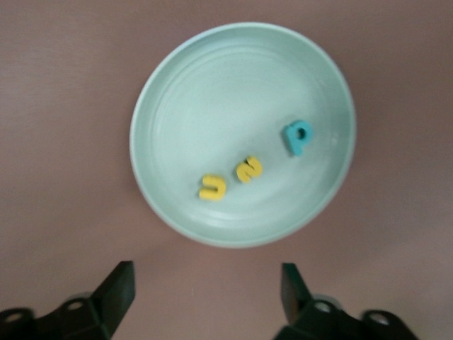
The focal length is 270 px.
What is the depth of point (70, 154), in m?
0.243
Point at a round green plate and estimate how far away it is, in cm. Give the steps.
Location: (177, 107)
Endpoints: (129, 135), (355, 135)
Size in pixels = 355 − 129 = 226 px
Physical size ≈ 19.8 cm
Distance from the camera = focal length × physical size / size in pixels = 270 × 19.8 / 226 = 23.7 cm
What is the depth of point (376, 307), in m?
0.383
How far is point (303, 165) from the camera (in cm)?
27.8
